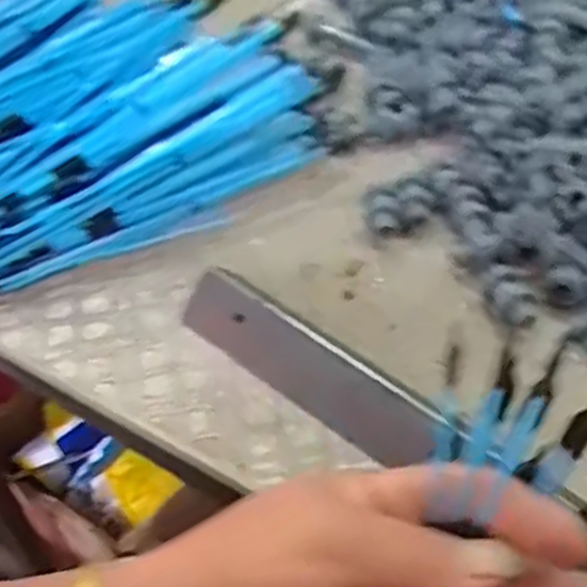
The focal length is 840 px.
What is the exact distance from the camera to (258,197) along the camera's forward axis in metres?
0.570

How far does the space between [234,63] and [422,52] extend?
0.153 meters

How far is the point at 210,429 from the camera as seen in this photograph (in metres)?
0.432

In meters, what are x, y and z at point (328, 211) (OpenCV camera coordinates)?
(0.023, -0.051, 0.570)

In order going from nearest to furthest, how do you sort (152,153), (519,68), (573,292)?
(573,292)
(152,153)
(519,68)

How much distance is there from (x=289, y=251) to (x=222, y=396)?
0.457ft

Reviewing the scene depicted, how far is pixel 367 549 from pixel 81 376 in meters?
0.276

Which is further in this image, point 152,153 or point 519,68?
point 519,68

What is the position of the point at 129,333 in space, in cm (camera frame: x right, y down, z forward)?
(-9.4, 2.5, 48.9)

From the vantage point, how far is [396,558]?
23.3 centimetres

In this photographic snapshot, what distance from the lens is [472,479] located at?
0.827 feet

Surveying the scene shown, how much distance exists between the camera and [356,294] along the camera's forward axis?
513 mm

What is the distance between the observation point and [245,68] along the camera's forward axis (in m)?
0.568

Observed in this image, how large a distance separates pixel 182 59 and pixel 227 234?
0.436ft

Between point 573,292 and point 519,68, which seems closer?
point 573,292

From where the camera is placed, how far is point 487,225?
1.699 ft

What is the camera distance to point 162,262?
531mm

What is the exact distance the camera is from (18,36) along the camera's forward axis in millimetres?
567

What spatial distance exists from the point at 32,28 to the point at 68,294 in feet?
0.579

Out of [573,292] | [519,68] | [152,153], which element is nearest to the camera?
[573,292]

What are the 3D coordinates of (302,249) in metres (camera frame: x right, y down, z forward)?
(0.006, -0.026, 0.555)

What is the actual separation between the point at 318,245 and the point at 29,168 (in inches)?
7.05

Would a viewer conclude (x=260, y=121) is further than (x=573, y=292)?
Yes
